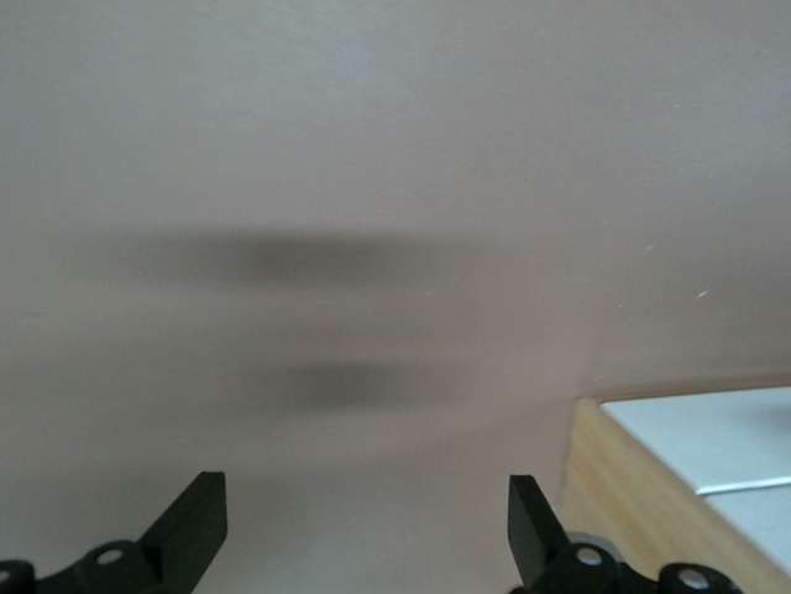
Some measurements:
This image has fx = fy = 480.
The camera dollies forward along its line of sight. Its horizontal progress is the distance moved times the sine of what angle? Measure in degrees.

20°.

